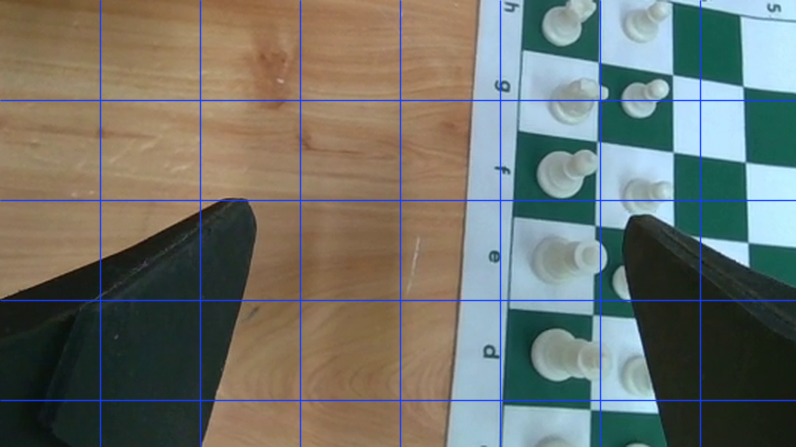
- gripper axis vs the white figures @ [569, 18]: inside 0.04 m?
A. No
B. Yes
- A. No
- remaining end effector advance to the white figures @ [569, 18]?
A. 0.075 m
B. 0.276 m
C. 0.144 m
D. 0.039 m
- C. 0.144 m
